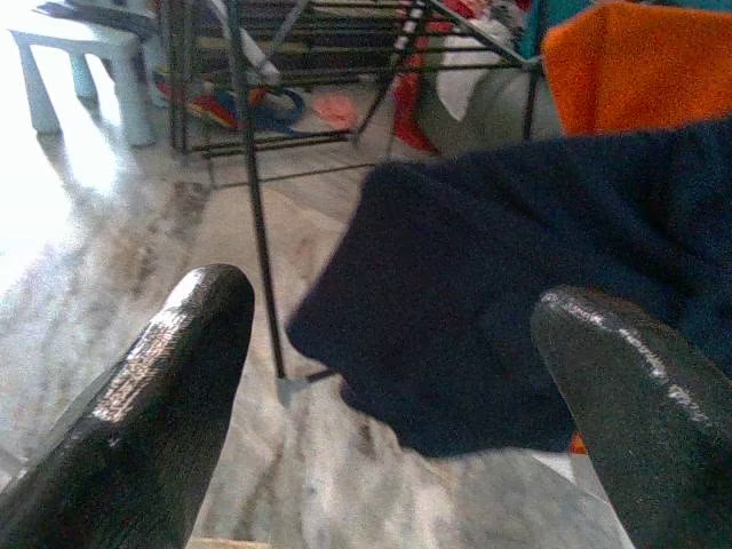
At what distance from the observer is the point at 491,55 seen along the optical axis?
3.489ft

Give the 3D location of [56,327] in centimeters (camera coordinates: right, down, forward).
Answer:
(-60.0, 10.7, 87.9)

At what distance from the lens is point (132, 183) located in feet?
3.901

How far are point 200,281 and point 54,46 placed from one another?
4.518 ft

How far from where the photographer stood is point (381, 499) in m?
0.769

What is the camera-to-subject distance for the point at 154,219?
3.663 feet

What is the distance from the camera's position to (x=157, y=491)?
0.063 metres

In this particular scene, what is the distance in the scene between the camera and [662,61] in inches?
13.95

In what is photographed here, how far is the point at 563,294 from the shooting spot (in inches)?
3.74

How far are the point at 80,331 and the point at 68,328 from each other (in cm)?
2.4

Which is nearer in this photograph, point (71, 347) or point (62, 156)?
point (71, 347)

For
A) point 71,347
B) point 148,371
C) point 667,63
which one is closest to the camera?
point 148,371

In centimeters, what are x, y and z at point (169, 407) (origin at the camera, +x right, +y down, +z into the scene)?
(-2.7, 1.9, 6.3)

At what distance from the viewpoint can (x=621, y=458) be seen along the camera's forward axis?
0.074 meters

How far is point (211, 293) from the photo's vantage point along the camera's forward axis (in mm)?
83

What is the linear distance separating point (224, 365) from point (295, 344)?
338 millimetres

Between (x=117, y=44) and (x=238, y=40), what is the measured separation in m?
0.755

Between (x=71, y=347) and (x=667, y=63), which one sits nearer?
(x=667, y=63)

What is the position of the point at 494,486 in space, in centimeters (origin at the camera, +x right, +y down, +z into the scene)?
(21.9, 38.1, 81.8)

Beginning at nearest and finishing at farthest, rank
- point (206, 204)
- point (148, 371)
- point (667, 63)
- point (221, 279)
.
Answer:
point (148, 371) < point (221, 279) < point (667, 63) < point (206, 204)

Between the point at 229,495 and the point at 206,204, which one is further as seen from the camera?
the point at 206,204
